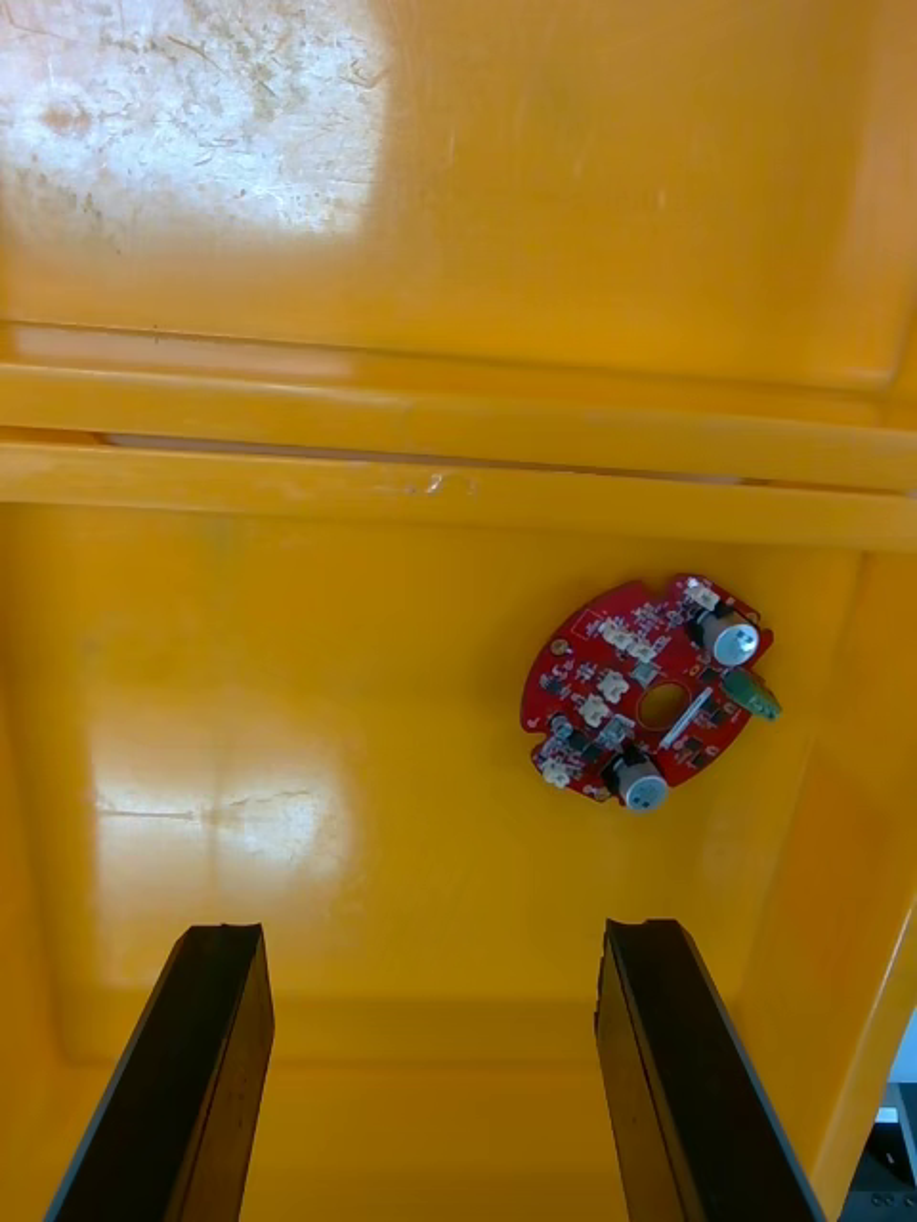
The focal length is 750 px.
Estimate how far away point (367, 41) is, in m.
0.20
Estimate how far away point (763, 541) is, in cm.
19.0
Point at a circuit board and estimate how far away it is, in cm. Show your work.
Pixel: (600, 684)
Edge pixels: (549, 781), (734, 596)
Size in pixels = √((734 − 549)² + (781 − 596)²) = 262 px
Actual size ≈ 9.1 cm
Depth = focal length × actual size ÷ size in pixels = 750 × 9.1 ÷ 262 = 26.0 cm
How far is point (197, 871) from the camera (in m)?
0.30
